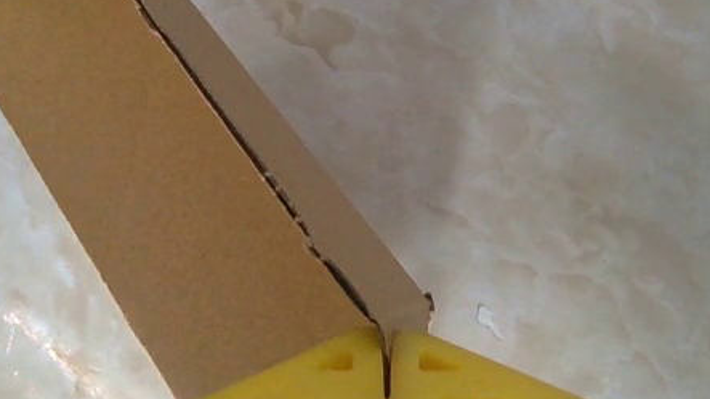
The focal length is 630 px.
Counting only the direction the gripper points, the cardboard seen at x=229, y=250 is ahead of the jaw tips by 39 millimeters.
Measured against the claw, the cardboard seen at x=229, y=250 lies left.
